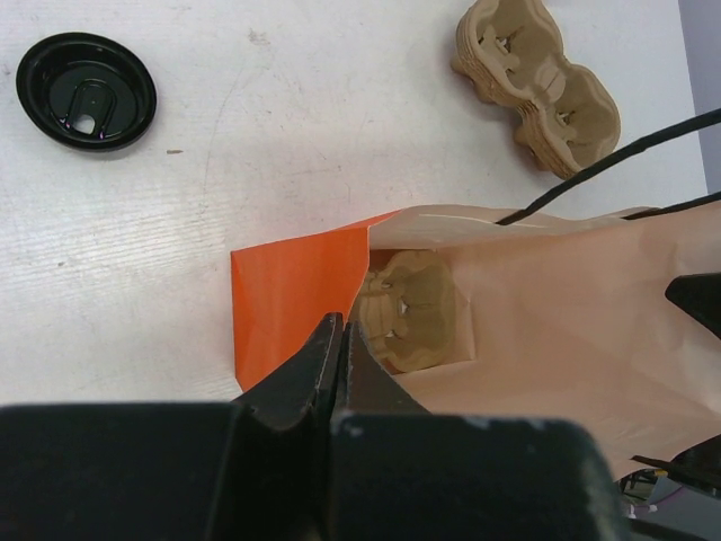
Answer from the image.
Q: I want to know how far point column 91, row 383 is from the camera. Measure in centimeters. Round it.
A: about 34 centimeters
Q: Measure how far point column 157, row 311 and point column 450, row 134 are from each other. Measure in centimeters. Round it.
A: about 34 centimeters
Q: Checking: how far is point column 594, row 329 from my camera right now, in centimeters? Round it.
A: about 29 centimeters
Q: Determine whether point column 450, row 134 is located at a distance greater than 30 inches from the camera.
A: no
